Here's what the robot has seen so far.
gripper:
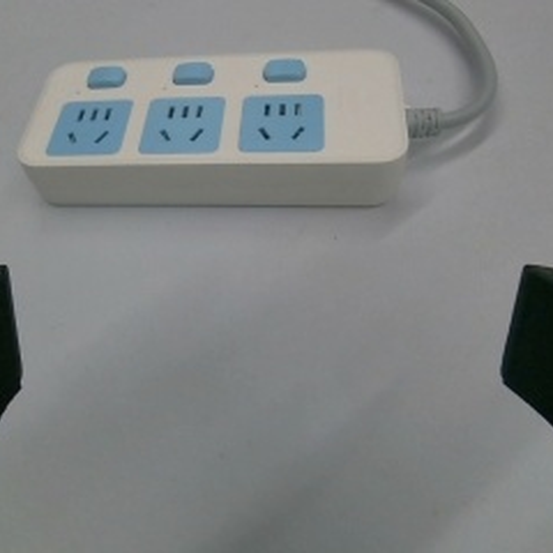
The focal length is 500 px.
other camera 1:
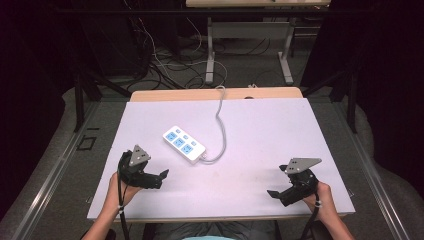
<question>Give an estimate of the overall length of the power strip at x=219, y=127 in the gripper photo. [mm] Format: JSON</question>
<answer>{"answer_mm": 165}</answer>
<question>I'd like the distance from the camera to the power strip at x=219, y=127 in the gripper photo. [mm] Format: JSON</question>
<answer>{"answer_mm": 211}</answer>
